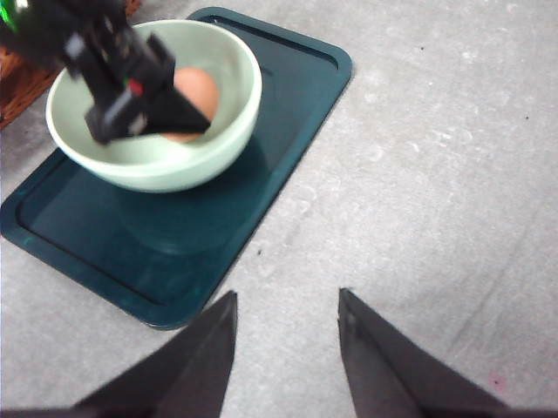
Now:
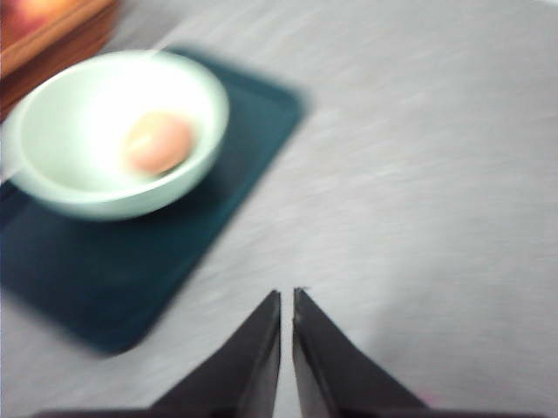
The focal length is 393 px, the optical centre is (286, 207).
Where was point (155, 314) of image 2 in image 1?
[208, 290]
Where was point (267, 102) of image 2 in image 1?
[310, 62]
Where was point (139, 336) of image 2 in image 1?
[194, 311]
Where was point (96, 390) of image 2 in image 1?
hidden
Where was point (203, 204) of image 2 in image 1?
[249, 176]
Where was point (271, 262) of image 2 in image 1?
[321, 236]
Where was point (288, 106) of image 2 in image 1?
[332, 66]
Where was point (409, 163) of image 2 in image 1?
[466, 126]
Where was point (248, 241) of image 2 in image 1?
[297, 214]
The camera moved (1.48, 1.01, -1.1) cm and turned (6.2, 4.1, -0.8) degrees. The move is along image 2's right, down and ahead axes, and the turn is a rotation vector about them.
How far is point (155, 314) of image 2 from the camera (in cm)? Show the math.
In image 1: (208, 290)
Lens distortion: small
With the camera's turn undone = (208, 290) rotated by (-6.2, -4.1, 0.8) degrees = (174, 336)
Disparity in y = 336 - 314 = 22 px
Pixels from centre = 336 - 207 = 129 px
Depth = (focal length * move down - pixels from centre * move ahead) / disparity = (393 * 1.01 - 129 * (-1.1)) / 22 = (396.93 - (-141.9)) / 22 = 538.83 / 22 = 24.5 cm
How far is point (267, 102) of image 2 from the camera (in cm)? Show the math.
In image 1: (310, 62)
Lens distortion: small
With the camera's turn undone = (310, 62) rotated by (-6.2, -4.1, 0.8) degrees = (283, 109)
Disparity in x = 283 - 267 = 16 px
Pixels from centre = 283 - 286 = -3 px
Depth = (focal length * move right - pixels from centre * move ahead) / disparity = (393 * 1.48 - (-3) * (-1.1)) / 16 = (581.64 - 3.3) / 16 = 578.34 / 16 = 36.1 cm
